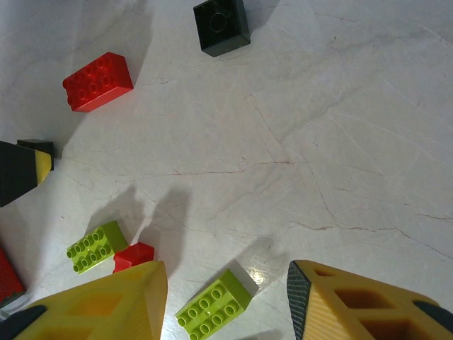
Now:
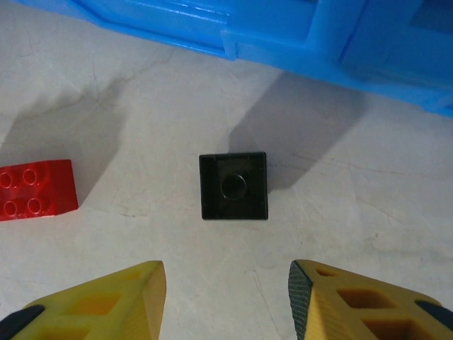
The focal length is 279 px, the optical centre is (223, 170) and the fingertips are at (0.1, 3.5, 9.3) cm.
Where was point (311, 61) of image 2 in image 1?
out of view
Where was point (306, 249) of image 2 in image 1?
[285, 66]
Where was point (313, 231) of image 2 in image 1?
[287, 50]
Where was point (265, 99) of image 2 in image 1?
out of view
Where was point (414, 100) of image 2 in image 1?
out of view
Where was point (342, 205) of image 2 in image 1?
[305, 24]
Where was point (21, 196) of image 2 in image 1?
[98, 79]
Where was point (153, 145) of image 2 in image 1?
[171, 27]
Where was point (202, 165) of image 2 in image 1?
[196, 13]
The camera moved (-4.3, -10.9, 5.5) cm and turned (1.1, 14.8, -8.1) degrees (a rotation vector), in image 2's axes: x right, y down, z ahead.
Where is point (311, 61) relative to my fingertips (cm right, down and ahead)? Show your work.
In image 1: out of view, so can't triangulate
Depth ≈ 10.1 cm
Right of the camera = (x − centre x) × depth / focal length = (311 − 223) × 10.1 / 279 = 3.2 cm
Down from the camera = (y − centre y) × depth / focal length = (61 − 170) × 10.1 / 279 = -3.9 cm
Offset = (right, down, depth) − fingertips = (3.2, -3.9, 10.1) − (0.1, 3.5, 9.3) = (3.1, -7.4, 0.8) cm
Between the fingers? no
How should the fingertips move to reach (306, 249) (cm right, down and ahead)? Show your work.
In image 1: (285, 66)
Lens distortion: small
With the camera's turn undone = (285, 66) rotated by (-1.1, -14.8, 8.1) degrees = (225, 79)
Parallax in y = 79 − 249 = -170 px
Pixels from centre = 79 − 170 = -91 px
Depth = (focal length × move down − pixels from centre × move ahead) / parallax = (279 × (-10.9) − (-91) × 5.5) / (-170) = (-3041.1 − (-500.5)) / (-170) = -2540.6 / (-170) = 14.9 cm
Right of the camera = (x − centre x) × depth / focal length = (306 − 223) × 14.9 / 279 = 4.4 cm
Down from the camera = (y − centre y) × depth / focal length = (249 − 170) × 14.9 / 279 = 4.2 cm
Offset = (right, down, depth) − fingertips = (4.4, 4.2, 14.9) − (0.1, 3.5, 9.3) = (4.3, 0.7, 5.6) cm
Between the fingers? no
